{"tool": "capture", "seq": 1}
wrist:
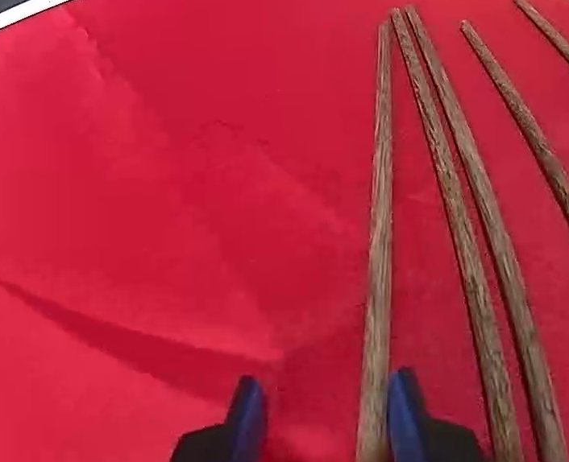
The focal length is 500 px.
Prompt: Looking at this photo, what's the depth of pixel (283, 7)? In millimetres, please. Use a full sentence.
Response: From where the picture was taken, pixel (283, 7) is about 262 millimetres away.

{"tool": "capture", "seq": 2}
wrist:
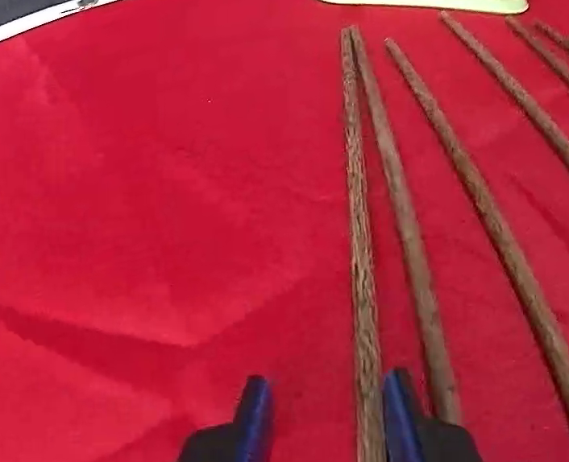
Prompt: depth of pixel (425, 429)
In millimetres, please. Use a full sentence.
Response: From the viewpoint of this photo, pixel (425, 429) is 89 millimetres away.

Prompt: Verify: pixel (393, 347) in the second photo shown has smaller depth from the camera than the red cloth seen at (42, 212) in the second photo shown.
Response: Yes.

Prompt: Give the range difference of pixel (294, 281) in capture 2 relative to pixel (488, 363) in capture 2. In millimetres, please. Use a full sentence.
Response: Subtracting the depth of pixel (488, 363) in capture 2 from that of pixel (294, 281) in capture 2 gives 27 millimetres.

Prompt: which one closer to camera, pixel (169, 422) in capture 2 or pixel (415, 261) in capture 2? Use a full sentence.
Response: Out of pixel (169, 422) in capture 2 and pixel (415, 261) in capture 2, closest to the camera is pixel (169, 422) in capture 2.

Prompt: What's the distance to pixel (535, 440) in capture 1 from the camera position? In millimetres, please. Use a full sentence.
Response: Pixel (535, 440) in capture 1 is at a depth of 108 millimetres.

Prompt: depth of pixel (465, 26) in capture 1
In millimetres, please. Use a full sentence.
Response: The z-distance from the camera to pixel (465, 26) in capture 1 is 222 millimetres.

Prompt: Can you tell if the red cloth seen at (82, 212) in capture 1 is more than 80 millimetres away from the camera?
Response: Yes.

